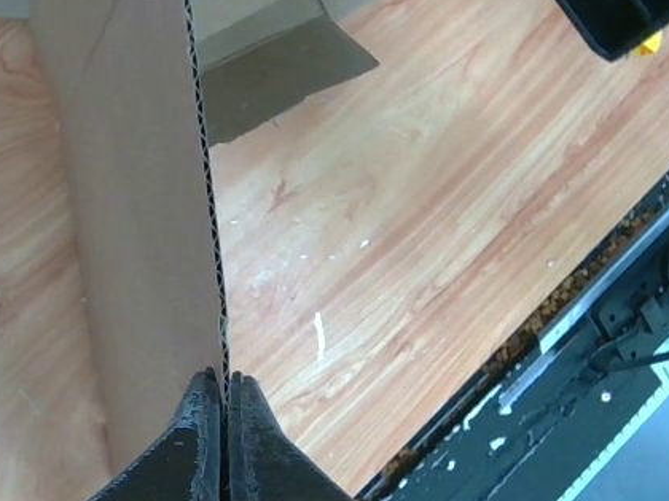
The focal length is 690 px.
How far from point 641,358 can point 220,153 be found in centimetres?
39.4

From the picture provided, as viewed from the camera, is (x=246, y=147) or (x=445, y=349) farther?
(x=445, y=349)

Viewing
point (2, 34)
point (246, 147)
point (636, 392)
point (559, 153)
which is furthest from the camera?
point (636, 392)

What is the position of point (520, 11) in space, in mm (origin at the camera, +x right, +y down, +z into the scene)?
(132, -174, 543)

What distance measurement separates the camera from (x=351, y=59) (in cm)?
45.8

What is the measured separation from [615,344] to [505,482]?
14.7cm

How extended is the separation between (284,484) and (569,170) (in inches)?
20.74

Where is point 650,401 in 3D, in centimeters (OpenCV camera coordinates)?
(26.4, 13.0, 61.7)

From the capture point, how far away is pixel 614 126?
1.932ft

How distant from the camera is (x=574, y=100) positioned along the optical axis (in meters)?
0.569

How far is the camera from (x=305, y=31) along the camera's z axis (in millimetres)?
462

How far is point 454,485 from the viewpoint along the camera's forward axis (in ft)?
1.753

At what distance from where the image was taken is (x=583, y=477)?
0.589 meters

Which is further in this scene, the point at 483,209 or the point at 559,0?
the point at 483,209

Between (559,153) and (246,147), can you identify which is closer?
(246,147)

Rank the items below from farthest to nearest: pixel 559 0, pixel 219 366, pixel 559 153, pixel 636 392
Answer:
pixel 636 392 > pixel 559 153 > pixel 559 0 > pixel 219 366

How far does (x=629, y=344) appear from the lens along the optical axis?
60.0 centimetres

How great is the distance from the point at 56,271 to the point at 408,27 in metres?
0.291

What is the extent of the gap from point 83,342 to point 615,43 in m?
0.317

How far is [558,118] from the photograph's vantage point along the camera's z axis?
0.563m

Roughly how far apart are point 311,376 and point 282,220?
0.360 feet

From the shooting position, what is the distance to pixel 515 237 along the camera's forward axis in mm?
550

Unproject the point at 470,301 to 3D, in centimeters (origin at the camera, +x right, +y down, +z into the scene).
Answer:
(9.9, 3.9, 53.4)
